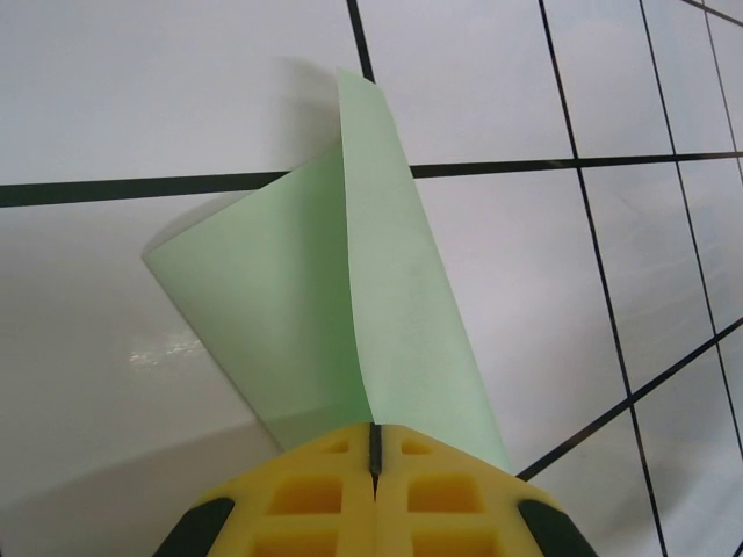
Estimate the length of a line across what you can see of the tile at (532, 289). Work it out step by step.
True size ≈ 9.6 cm
Edge pixels: (494, 175), (579, 428)
Size in pixels = √((579 − 494)² + (428 − 175)²) = 267 px
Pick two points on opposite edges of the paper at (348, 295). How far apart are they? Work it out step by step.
True size ≈ 6.3 cm
Edge pixels: (205, 345), (441, 264)
Size in pixels = √((441 − 205)² + (345 − 264)²) = 250 px
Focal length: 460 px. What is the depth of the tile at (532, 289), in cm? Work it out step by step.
Distance = focal length × true size ÷ size in pixels = 460 × 9.6 ÷ 267 = 16.5 cm
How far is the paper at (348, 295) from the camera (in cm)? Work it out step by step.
Distance = focal length × true size ÷ size in pixels = 460 × 6.3 ÷ 250 = 11.6 cm
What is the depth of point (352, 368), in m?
0.110
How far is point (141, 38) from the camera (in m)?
0.096
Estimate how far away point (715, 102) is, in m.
0.292
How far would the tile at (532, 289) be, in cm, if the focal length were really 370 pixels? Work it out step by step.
Distance = focal length × true size ÷ size in pixels = 370 × 9.6 ÷ 267 = 13.3 cm
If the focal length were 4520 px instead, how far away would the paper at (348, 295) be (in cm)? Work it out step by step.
Distance = focal length × true size ÷ size in pixels = 4520 × 6.3 ÷ 250 = 113.9 cm
